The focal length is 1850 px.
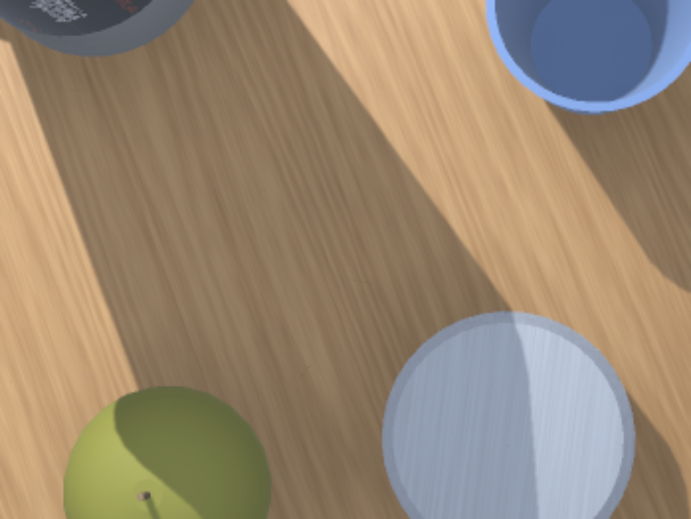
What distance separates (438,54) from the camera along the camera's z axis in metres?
0.667

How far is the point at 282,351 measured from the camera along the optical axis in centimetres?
66.6

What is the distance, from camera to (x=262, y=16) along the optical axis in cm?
67.5

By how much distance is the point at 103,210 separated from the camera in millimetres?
677

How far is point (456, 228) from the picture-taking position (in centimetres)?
66.2

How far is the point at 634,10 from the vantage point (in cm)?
65.7

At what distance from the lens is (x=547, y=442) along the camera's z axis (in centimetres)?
61.8

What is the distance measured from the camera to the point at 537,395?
2.034 ft
